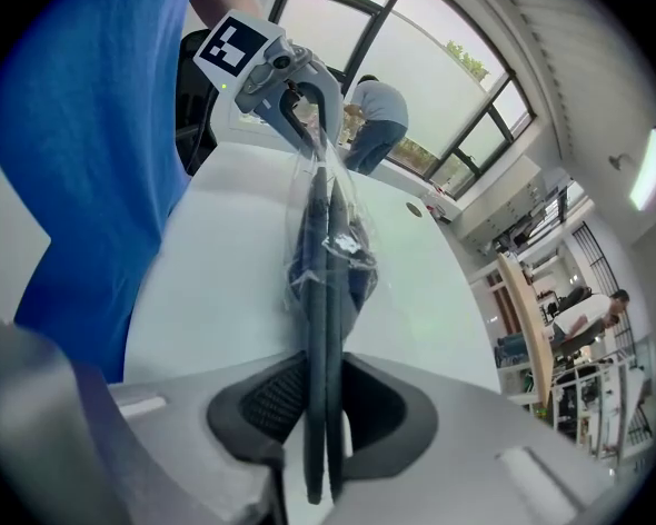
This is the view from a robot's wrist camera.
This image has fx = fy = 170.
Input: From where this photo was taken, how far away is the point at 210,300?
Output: 5.5 in or so.
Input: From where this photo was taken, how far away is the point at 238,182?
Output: 9.3 in or so.
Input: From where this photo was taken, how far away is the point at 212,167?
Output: 9.4 in or so.
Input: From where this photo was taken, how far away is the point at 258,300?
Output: 6.2 in or so.
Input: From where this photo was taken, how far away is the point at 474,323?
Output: 11.2 in or so.
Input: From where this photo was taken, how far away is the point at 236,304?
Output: 5.8 in or so.
